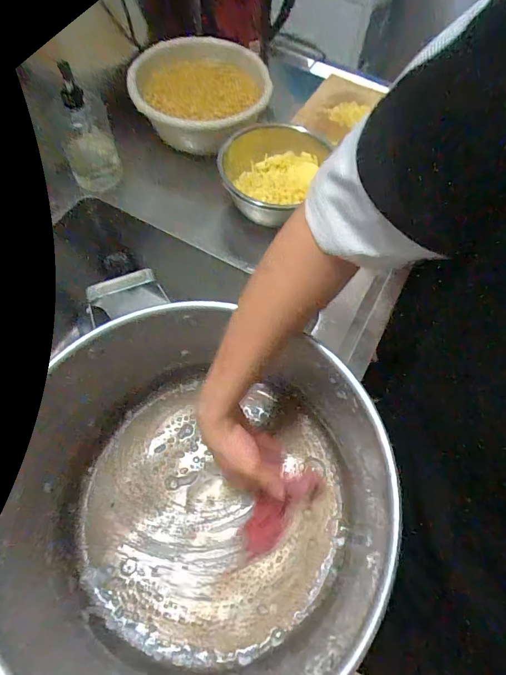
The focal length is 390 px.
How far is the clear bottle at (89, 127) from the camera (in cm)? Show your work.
Endpoints: (62, 60), (100, 194)
Real size ≈ 24.6 cm
Size in pixels = √((100 − 62)² + (194 − 60)²) = 139 px
Depth = focal length × real size ÷ size in pixels = 390 × 24.6 ÷ 139 = 69.0 cm
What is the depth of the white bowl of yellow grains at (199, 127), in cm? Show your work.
Endpoints: (128, 92), (272, 92)
Real size ≈ 28.8 cm
Size in pixels = 272 − 128 = 144 px
Depth = focal length × real size ÷ size in pixels = 390 × 28.8 ÷ 144 = 78.0 cm
